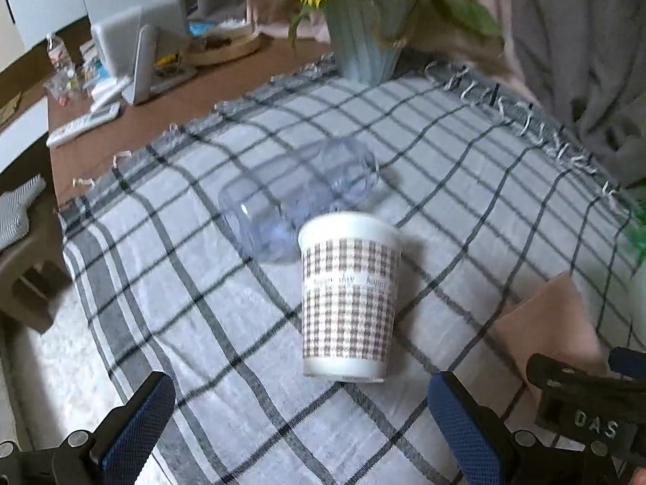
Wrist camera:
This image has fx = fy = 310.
Prompt: Ranked by vertical place in the image, with rank 1 nearest the top edge, which of the paper cup or the potted plant has the higher-numbered rank?
Response: the paper cup

Prompt: Suppose the potted plant got nudged directly toward the remote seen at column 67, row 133. Would it move to the right or left in the image?
Response: left

Prompt: Slicing the image top to bottom at a point between the remote and the potted plant, would the potted plant be in the right or left half?
Response: right

Prompt: If a lamp at the camera lit two equally pale objects, which would get less light, the potted plant or the paper cup?
Response: the potted plant

Prompt: If a grayscale depth render shows close things white and distant things black, which would be whiter, the remote or the paper cup?
Response: the paper cup

